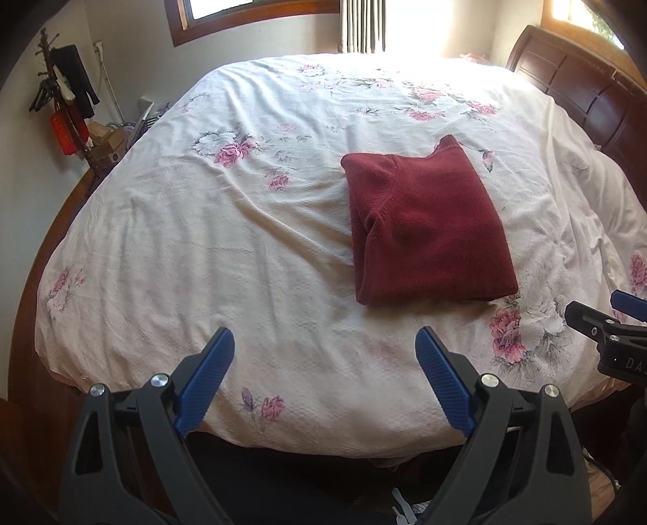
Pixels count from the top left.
The depth of the surface at (x=264, y=222) is 385 millimetres.
The depth of the surface at (x=292, y=204) is 406 millimetres.
Comparing the surface at (x=325, y=340) and the surface at (x=379, y=108), the smaller distance from the camera belongs to the surface at (x=325, y=340).
Between the surface at (x=230, y=297) and the surface at (x=473, y=394), the nearer to the camera turns out to be the surface at (x=473, y=394).
A straight line from the surface at (x=230, y=297) to the surface at (x=379, y=108) would be 690 millimetres long.
The surface at (x=191, y=215) appears at a camera distance of 397 millimetres.
The Euclidean distance from the surface at (x=473, y=394) to the surface at (x=292, y=204) measures 387 millimetres.
